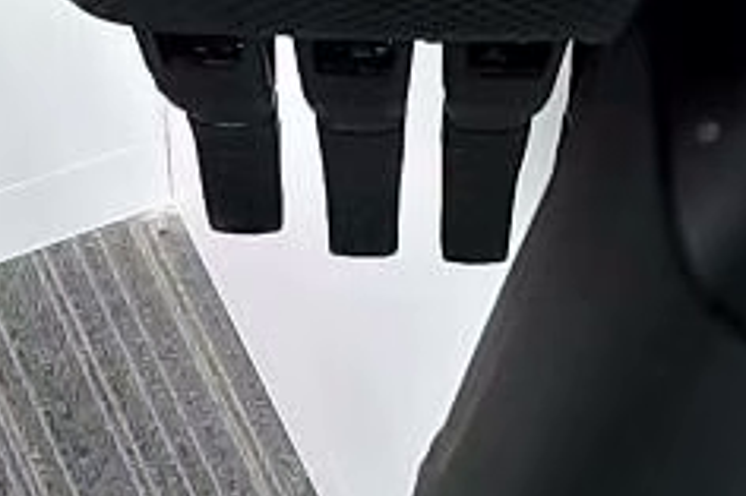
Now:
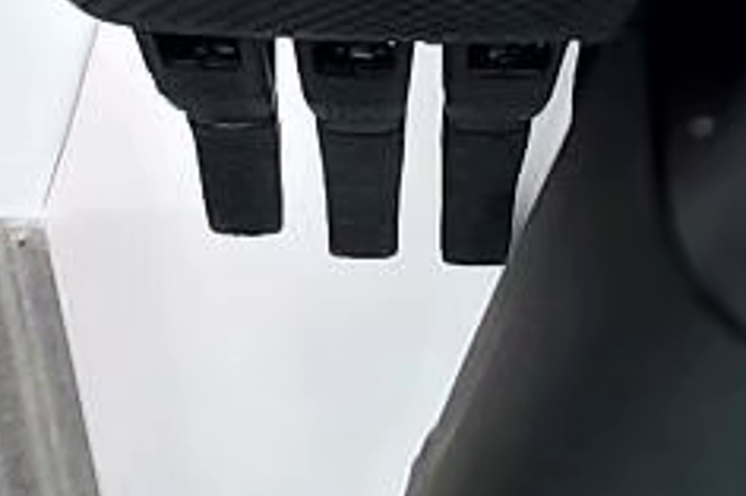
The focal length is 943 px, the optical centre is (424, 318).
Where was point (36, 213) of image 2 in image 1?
[167, 202]
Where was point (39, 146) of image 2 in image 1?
[146, 132]
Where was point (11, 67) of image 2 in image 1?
[94, 58]
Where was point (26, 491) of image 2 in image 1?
[225, 457]
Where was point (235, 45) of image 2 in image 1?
on the gripper
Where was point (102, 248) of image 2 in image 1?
hidden
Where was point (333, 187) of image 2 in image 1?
on the gripper
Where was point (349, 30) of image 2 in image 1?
on the gripper
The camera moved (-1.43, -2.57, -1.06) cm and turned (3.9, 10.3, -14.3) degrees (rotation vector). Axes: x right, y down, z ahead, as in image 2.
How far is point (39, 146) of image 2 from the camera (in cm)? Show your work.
In image 1: (146, 132)
Lens distortion: small
Corrected for the turn = (146, 132) rotated by (-3.9, -10.3, 14.3) degrees = (8, 99)
Parallax in y = 99 - 146 = -47 px
Pixels from centre = 99 - 318 = -219 px
Depth = (focal length · move down - pixels from centre · move ahead) / parallax = (943 · (-2.57) - (-219) · (-1.06)) / (-47) = (-2423.51 - 232.14) / (-47) = -2655.65 / (-47) = 56.5 cm
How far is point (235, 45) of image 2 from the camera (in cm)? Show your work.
In image 1: it moves with the camera, so can't triangulate
Depth by eye ≈ 10.5 cm
